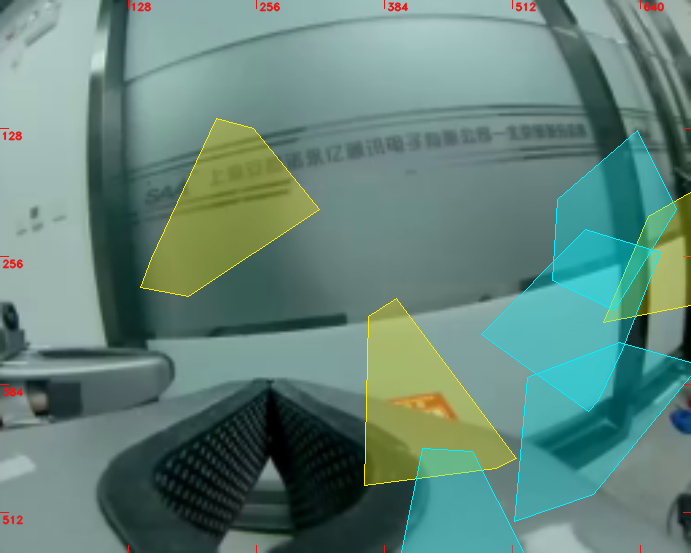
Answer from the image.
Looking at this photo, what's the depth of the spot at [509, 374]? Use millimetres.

The camera is 915 millimeters from the spot at [509, 374].

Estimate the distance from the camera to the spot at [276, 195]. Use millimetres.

800 millimeters, roughly.

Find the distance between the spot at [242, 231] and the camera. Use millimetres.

801 millimeters or so.

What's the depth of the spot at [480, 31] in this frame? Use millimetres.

I'd estimate 809 millimeters.

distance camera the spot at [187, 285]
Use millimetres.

Looks like 800 millimeters.

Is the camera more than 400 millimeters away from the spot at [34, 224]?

Yes.

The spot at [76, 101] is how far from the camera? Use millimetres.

Close to 592 millimeters.

